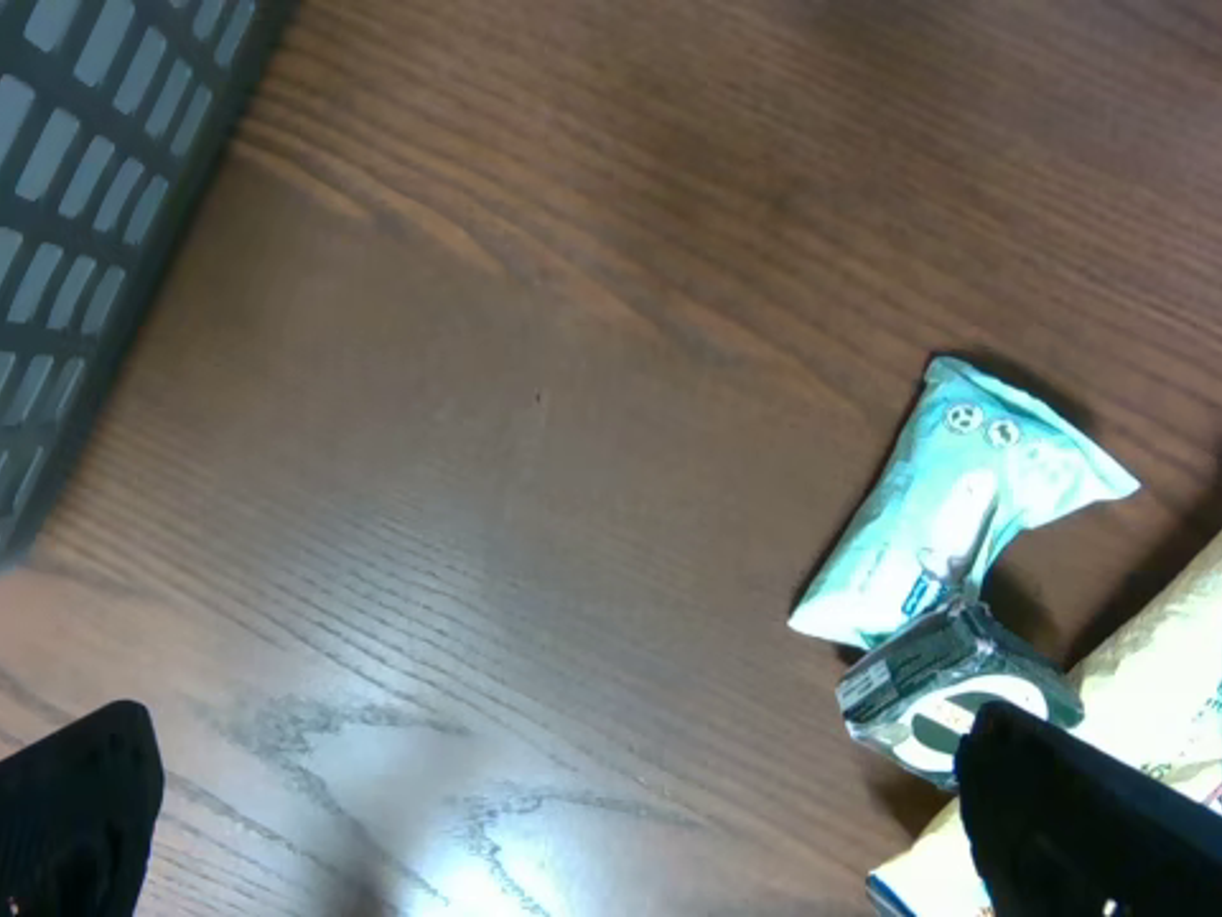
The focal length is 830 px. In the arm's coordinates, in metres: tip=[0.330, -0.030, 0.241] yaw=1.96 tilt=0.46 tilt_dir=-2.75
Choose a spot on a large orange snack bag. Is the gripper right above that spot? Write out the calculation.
Large orange snack bag: at (1215, 686)
Spot straight below the gripper: (547, 546)
Gap right in the image ≈ 0.237 m
Gap up in the image ≈ -0.043 m
Image right, in the arm's axes = (cos(yaw), sin(yaw)) = (cos(1.96), sin(1.96)) = (-0.379, 0.925)
Image up, in the arm's axes = (-sin(yaw), cos(yaw)) = (-0.925, -0.379)
Move = gap right * image right + gap up * image up = 0.237 * (-0.379, 0.925) + (-0.043) * (-0.925, -0.379) = (-0.050, 0.236) m
New position = tip + move = (0.330, -0.030) + (-0.050, 0.236) = (0.280, 0.206) m
Distance to move = sqrt((-0.050)^2 + 0.236^2) = 0.241 m
Lined up (within 0.02 m)? 0.241 >= 0.02, so no
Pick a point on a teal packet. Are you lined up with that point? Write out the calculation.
Teal packet: at (994, 469)
Spot straight below the gripper: (547, 546)
Gap right in the image ≈ 0.168 m
Gap up in the image ≈ 0.033 m
Image right, in the arm's axes = (cos(yaw), sin(yaw)) = (cos(1.96), sin(1.96)) = (-0.379, 0.925)
Image up, in the arm's axes = (-sin(yaw), cos(yaw)) = (-0.925, -0.379)
Move = gap right * image right + gap up * image up = 0.168 * (-0.379, 0.925) + 0.033 * (-0.925, -0.379) = (-0.094, 0.143) m
New position = tip + move = (0.330, -0.030) + (-0.094, 0.143) = (0.236, 0.113) m
Distance to move = sqrt((-0.094)^2 + 0.143^2) = 0.171 m
Lined up (within 0.02 m)? 0.171 >= 0.02, so no
